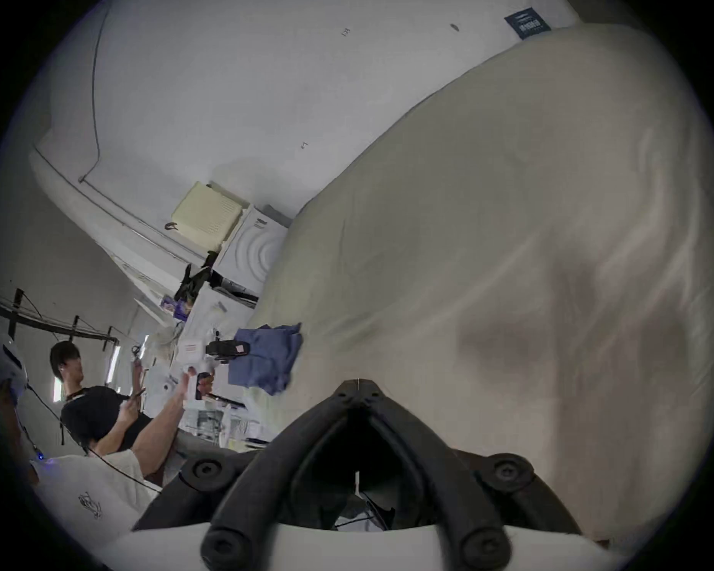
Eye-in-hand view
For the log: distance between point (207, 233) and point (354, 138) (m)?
About 1.140 m.
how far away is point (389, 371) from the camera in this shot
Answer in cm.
About 23.8 cm.
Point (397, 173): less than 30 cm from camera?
No.
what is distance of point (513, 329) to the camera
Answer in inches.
About 5.9 in.
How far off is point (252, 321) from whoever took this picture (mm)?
About 1028 mm.
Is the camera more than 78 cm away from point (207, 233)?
Yes.
